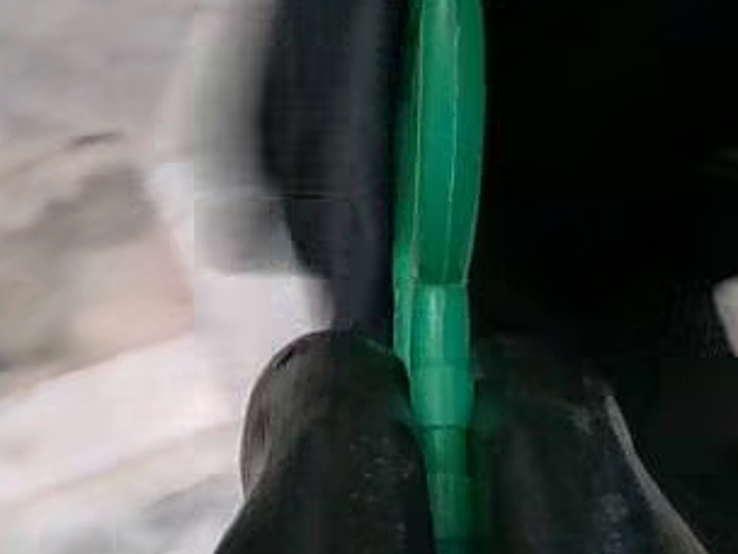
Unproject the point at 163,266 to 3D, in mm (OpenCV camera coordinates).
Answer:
(-199, -9, 956)

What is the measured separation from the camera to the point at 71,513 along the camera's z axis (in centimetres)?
86.6

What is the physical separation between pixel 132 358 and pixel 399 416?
87.5 cm

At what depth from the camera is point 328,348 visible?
8.6 cm

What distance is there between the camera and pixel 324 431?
0.236 ft

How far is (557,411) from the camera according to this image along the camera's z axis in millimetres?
73

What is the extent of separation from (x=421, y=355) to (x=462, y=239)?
12 mm

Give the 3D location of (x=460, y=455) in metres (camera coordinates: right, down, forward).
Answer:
(0.007, 0.014, 0.076)

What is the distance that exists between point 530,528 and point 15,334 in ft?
3.16

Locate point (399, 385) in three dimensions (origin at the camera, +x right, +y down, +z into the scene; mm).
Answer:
(2, 9, 82)

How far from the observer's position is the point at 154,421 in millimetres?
888

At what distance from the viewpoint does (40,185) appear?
103.1cm

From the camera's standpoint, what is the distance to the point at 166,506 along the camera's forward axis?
85.1 centimetres

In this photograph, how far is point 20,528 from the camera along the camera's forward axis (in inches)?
34.18

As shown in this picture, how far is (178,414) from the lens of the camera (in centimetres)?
88.6

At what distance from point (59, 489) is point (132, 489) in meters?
0.07
